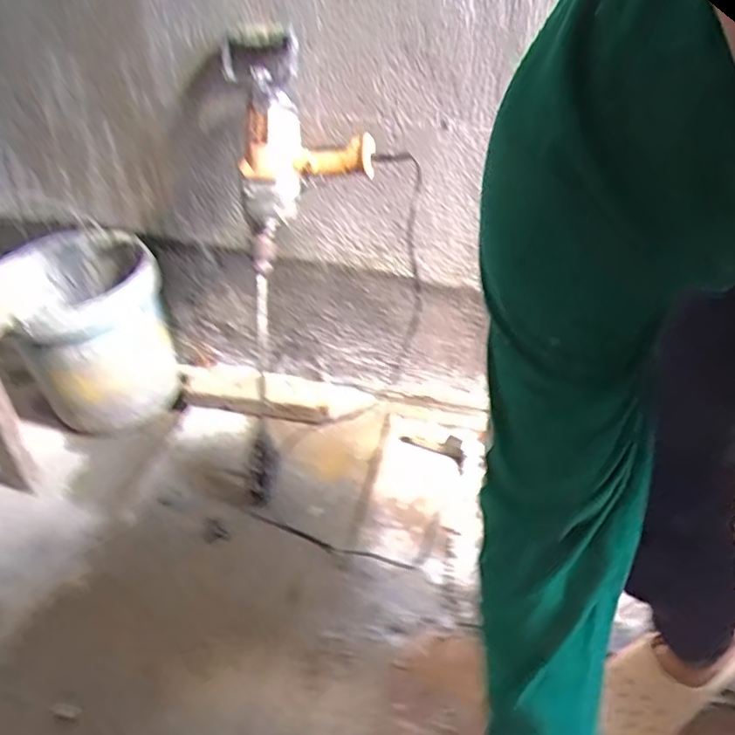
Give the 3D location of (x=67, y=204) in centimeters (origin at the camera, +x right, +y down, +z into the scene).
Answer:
(-68.0, -36.9, 143.4)

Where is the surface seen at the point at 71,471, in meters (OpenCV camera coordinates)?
(-0.566, 0.199, 1.206)

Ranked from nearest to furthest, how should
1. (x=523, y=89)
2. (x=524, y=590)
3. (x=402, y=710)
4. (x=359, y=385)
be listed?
(x=523, y=89) < (x=524, y=590) < (x=402, y=710) < (x=359, y=385)

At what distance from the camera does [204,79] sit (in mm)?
1143

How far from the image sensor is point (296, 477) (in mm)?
1182

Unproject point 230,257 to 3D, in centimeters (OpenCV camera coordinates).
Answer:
(-30.6, -24.5, 141.4)

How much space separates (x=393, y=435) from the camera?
1.327m

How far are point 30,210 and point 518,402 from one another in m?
1.294

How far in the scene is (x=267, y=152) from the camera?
41.58 inches

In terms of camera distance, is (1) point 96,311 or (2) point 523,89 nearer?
(2) point 523,89

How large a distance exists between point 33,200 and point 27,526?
66.0 cm

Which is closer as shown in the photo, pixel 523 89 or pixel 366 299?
pixel 523 89

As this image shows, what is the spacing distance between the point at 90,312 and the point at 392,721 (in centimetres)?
83.2

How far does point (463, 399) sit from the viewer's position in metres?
1.381

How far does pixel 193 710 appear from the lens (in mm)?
853

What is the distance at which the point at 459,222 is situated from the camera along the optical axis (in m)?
1.146

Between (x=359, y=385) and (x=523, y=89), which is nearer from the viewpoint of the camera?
(x=523, y=89)

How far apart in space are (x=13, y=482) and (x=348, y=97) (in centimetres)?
94.4

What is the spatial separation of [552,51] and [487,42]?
829 millimetres

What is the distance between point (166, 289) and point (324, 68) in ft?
1.931

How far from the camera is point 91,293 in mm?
1446

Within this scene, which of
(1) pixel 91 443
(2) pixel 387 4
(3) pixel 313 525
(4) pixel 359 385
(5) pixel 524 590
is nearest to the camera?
(5) pixel 524 590

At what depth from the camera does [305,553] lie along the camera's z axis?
106.4 centimetres
